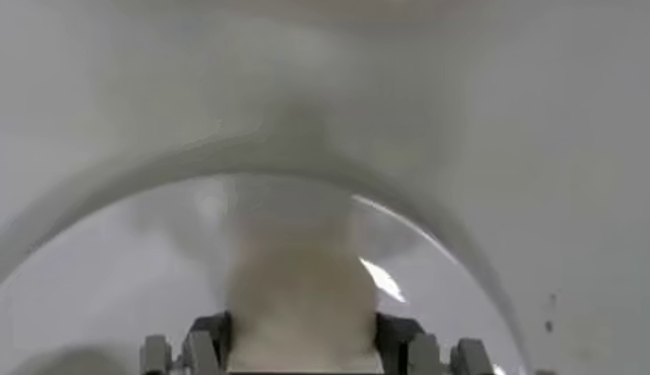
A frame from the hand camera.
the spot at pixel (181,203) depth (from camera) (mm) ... 232
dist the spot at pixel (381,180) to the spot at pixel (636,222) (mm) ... 175
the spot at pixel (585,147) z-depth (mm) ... 331
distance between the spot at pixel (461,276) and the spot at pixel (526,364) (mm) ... 78
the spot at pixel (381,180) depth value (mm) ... 290
